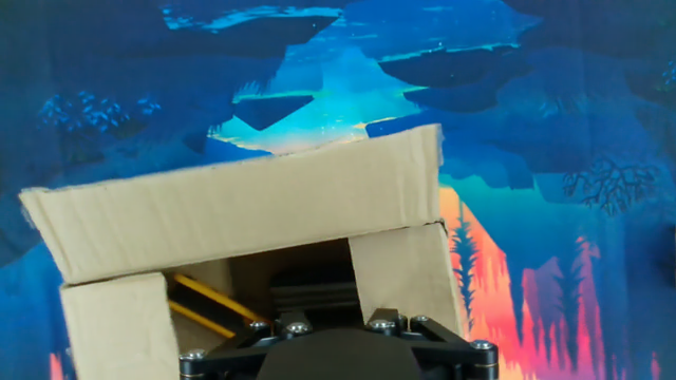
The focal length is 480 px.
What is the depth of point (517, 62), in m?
0.401
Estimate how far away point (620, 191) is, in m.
0.398
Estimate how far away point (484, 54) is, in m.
0.401
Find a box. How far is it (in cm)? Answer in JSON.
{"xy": [345, 195], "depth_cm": 21.4}
